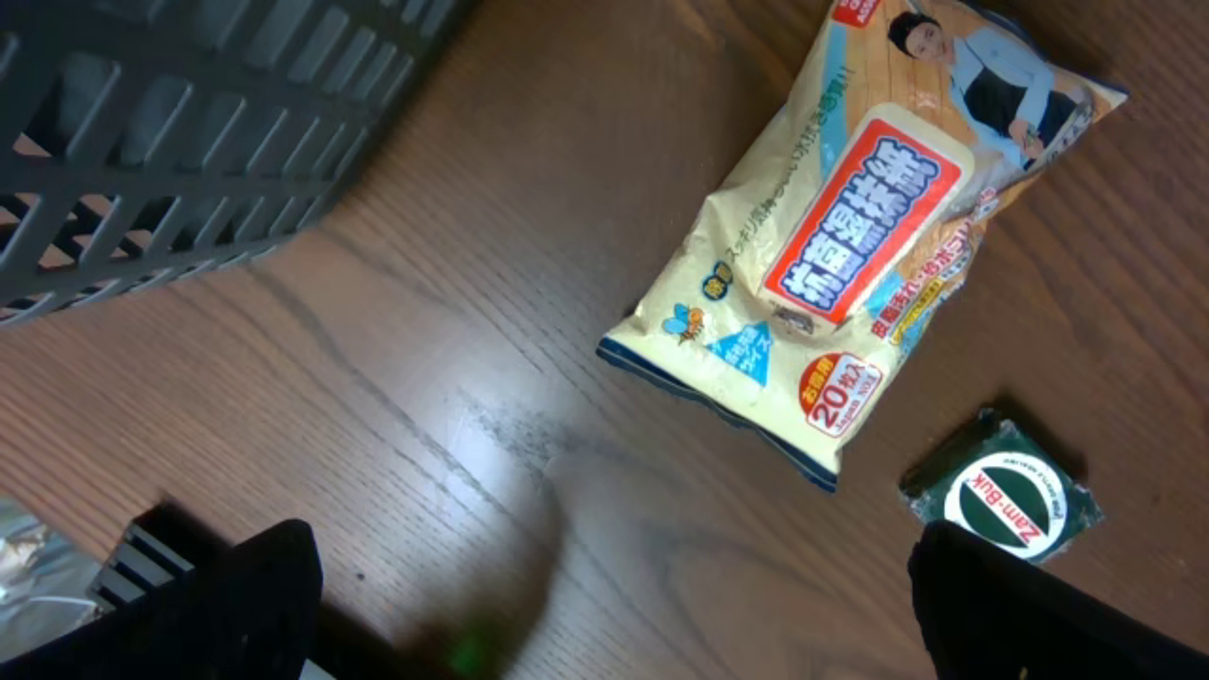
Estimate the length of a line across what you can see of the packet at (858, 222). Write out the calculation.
Real size: about 10.9 cm
Opposite edges: (752, 149), (954, 288)
Size in the image = sqrt((954 - 752)^2 + (288 - 149)^2) = 245 px
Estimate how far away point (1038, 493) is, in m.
0.29
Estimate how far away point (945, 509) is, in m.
0.30
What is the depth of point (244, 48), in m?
0.16
